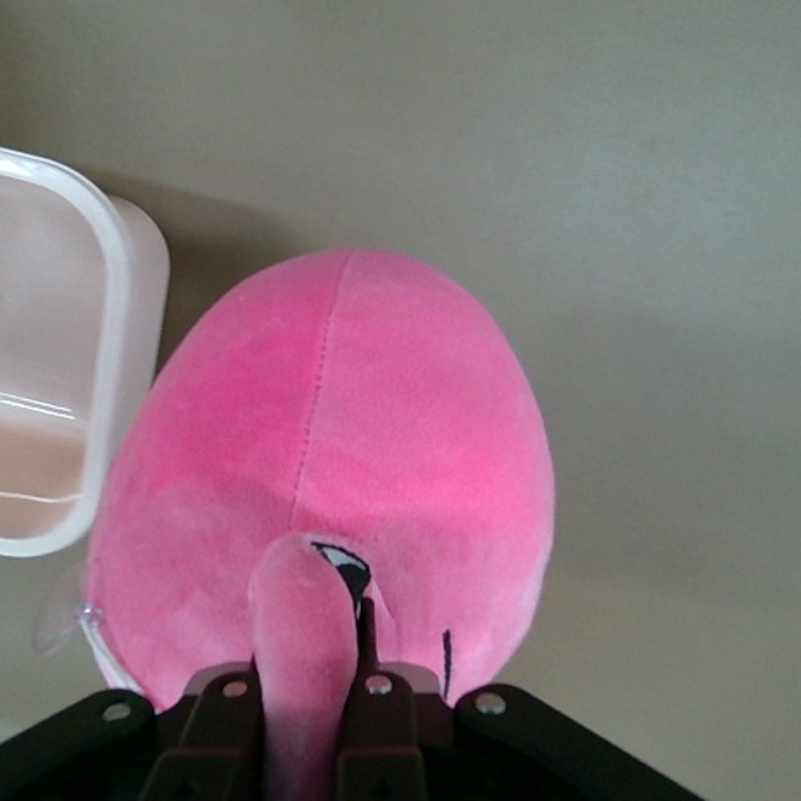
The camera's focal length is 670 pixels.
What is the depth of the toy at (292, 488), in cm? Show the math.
Actual size ~ 12.1 cm
Opposite edges: (154, 387), (511, 650)
Size in the image = sqrt((511 - 154)**2 + (650 - 387)**2) = 443 px
Depth = focal length * actual size / size in the image = 670 * 12.1 / 443 = 18.3 cm
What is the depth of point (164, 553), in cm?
16.9
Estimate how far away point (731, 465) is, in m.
0.505
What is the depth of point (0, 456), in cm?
51.2
